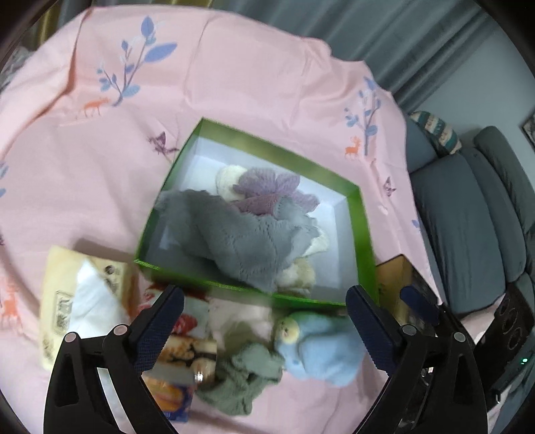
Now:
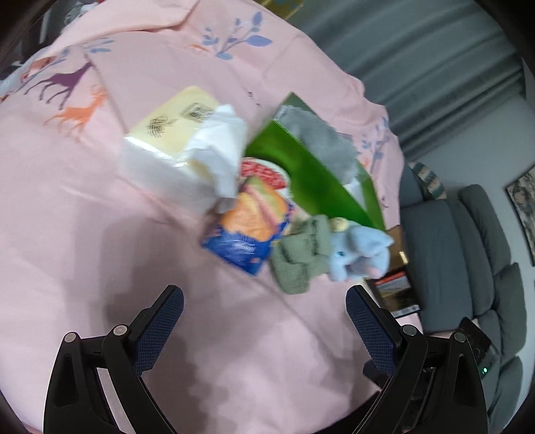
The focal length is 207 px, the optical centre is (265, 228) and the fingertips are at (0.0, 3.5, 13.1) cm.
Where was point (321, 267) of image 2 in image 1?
[265, 386]
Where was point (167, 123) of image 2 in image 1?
[50, 346]
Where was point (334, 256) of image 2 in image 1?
[288, 363]
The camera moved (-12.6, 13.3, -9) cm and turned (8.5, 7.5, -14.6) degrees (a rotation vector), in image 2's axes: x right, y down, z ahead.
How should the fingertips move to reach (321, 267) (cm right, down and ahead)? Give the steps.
Match in image 1: (265, 386)
Lens distortion: too large to triangulate
Depth ≈ 23.5 cm
Right of the camera ≈ 6.6 cm
Down from the camera ≈ 4.6 cm
From the fingertips = (right, down, depth) - fingertips = (6.6, 4.6, 23.5) - (0.0, 3.5, 13.1) = (6.6, 1.1, 10.4) cm
Between the fingers? no
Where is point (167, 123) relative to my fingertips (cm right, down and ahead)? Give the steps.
Match in image 1: (50, 346)
Lens distortion: too large to triangulate
Depth ≈ 12.6 cm
Right of the camera ≈ -7.3 cm
Down from the camera ≈ -7.8 cm
From the fingertips = (right, down, depth) - fingertips = (-7.3, -7.8, 12.6) - (0.0, 3.5, 13.1) = (-7.3, -11.3, -0.5) cm
Between the fingers? no
